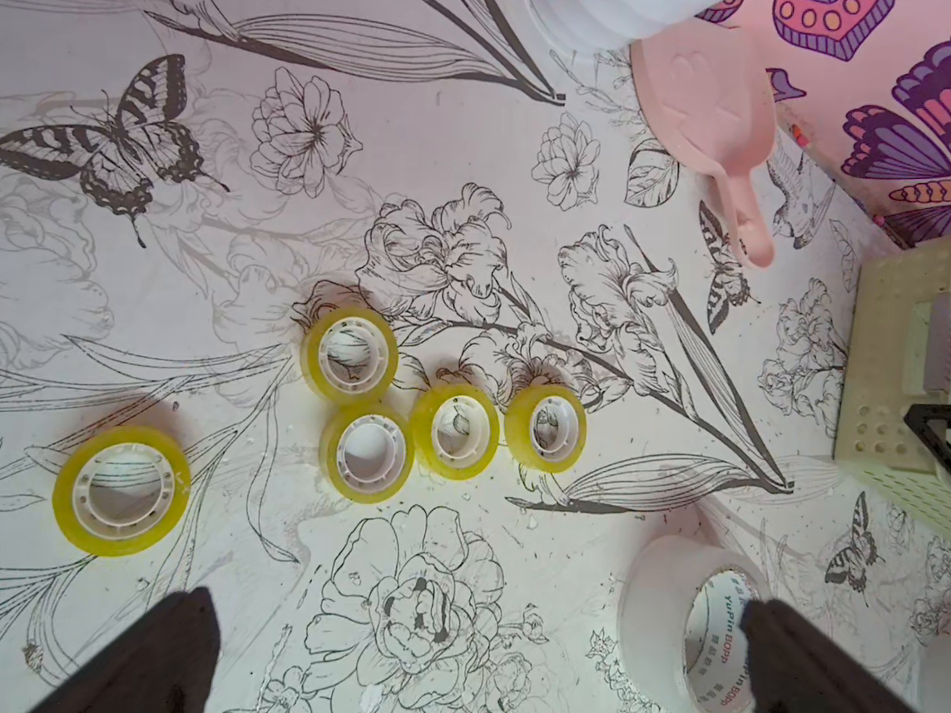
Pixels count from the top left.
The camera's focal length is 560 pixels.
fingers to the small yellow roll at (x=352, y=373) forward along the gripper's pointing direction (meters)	0.186
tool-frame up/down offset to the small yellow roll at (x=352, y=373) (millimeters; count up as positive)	-72
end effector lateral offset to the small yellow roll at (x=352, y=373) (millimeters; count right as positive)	-66
